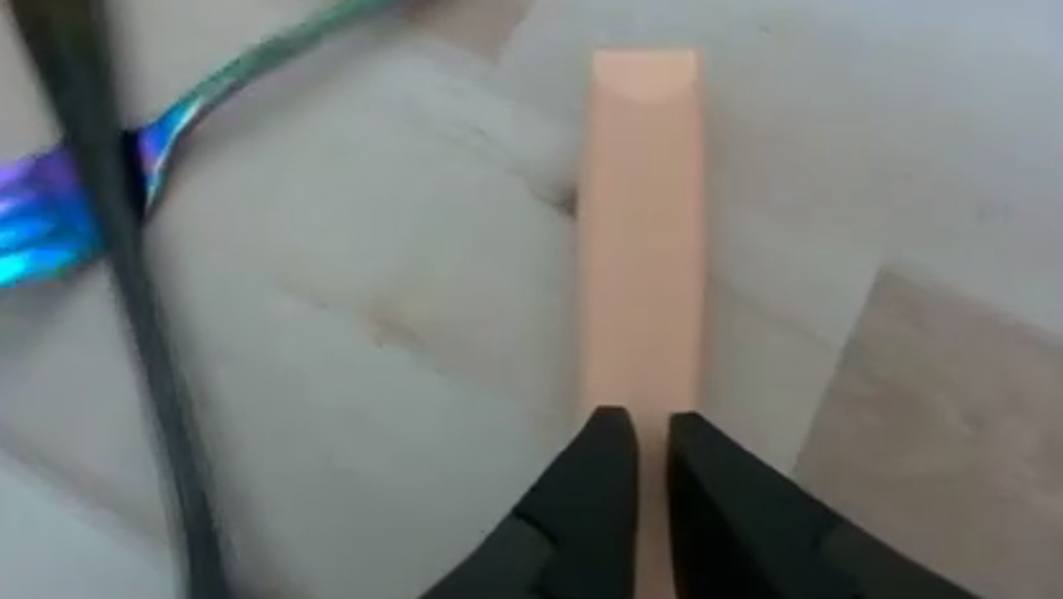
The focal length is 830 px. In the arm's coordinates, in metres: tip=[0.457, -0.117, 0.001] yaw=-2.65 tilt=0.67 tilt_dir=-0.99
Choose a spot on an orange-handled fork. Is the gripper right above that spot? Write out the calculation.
Orange-handled fork: at (643, 200)
Where the gripper would land: (649, 455)
Error right in the image ≈ 0.000 m
Error up in the image ≈ 0.036 m
Image right, in the arm's axes = (cos(yaw), sin(yaw)) = (cos(-2.65), sin(-2.65)) = (-0.882, -0.472)
Image up, in the arm's axes = (-sin(yaw), cos(yaw)) = (0.472, -0.882)
Move = error right × image right + error up × image up = 0.000 × (-0.882, -0.472) + 0.036 × (0.472, -0.882) = (0.017, -0.032) m
Target = tip + move = (0.457, -0.117) + (0.017, -0.032) = (0.474, -0.149) m
Distance to move = √(0.017² + (-0.032)²) = 0.036 m
Lined up (within 0.02 m)? 0.036 ≥ 0.02, so no
